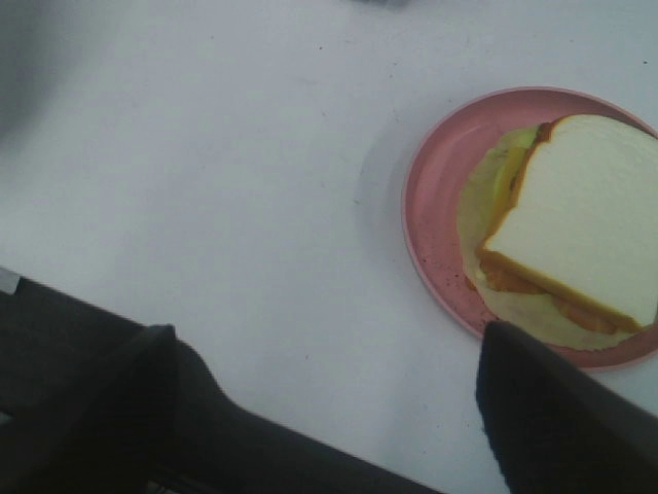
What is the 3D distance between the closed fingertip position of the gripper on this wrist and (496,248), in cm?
22.7

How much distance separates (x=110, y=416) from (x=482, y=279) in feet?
0.956

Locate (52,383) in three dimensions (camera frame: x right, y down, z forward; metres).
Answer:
(-0.185, 0.105, 0.348)

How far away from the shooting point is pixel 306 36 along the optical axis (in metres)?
0.444

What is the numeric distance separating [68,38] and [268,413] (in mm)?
355

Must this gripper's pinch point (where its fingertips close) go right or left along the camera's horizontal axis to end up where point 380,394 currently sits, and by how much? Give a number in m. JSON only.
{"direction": "right", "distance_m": 0.034}

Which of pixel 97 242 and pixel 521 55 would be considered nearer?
pixel 97 242

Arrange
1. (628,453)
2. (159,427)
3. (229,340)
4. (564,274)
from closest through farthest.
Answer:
(628,453) < (159,427) < (564,274) < (229,340)

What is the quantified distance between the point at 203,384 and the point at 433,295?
16.5 centimetres

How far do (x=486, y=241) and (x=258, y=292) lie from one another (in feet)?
0.524

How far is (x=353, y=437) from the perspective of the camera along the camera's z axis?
331mm

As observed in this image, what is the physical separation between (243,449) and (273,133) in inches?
9.11

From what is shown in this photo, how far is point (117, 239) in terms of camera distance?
0.382m

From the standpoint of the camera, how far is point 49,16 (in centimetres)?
45.4

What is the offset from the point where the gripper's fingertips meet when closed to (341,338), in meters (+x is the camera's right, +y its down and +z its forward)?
(0.009, 0.045, 0.232)

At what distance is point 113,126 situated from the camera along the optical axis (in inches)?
16.32

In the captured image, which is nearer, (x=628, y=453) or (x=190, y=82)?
(x=628, y=453)

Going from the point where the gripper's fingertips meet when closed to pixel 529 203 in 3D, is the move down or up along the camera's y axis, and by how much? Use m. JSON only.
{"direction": "up", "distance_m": 0.046}

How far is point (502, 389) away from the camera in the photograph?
0.353 feet

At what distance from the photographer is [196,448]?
329mm

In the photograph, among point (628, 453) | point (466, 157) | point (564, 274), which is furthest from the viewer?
point (466, 157)

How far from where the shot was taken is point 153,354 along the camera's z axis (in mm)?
102

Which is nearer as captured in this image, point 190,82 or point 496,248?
point 496,248

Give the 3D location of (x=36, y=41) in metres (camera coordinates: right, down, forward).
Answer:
(-0.251, -0.158, 0.445)

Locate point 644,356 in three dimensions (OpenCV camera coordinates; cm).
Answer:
(19.1, 7.9, 31.4)

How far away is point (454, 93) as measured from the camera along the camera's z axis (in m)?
0.422

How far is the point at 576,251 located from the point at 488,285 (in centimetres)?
5.6
